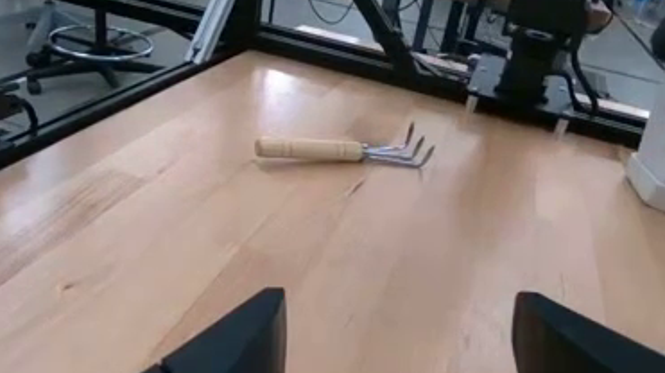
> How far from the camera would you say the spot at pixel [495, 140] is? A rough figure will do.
62 cm
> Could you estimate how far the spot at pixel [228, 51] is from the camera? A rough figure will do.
73 cm
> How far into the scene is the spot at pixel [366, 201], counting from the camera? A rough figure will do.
45 cm
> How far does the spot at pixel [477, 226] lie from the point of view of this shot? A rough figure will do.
44 cm
